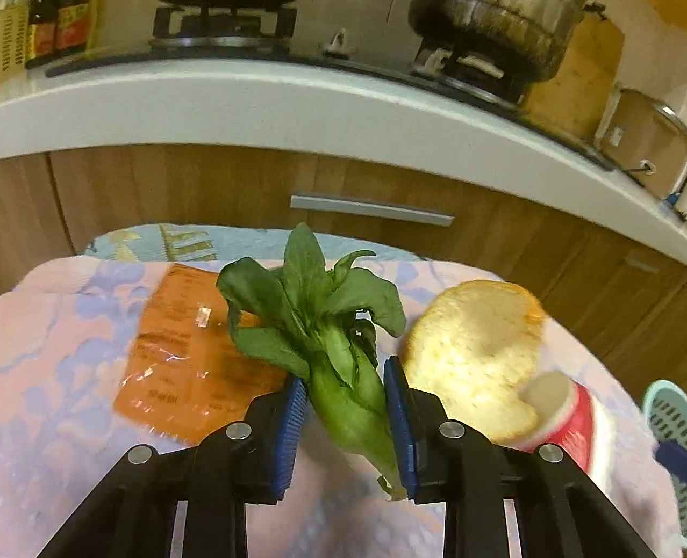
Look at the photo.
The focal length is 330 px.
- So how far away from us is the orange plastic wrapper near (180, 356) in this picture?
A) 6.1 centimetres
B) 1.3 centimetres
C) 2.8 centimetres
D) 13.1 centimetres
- D
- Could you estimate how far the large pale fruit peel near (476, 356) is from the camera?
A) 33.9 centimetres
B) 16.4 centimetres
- B
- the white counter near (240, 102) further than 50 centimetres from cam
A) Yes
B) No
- B
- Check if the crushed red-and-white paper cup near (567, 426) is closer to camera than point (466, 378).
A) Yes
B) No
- A
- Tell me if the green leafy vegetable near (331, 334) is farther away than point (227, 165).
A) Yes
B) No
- B
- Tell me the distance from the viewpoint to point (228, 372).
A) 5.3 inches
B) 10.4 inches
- A
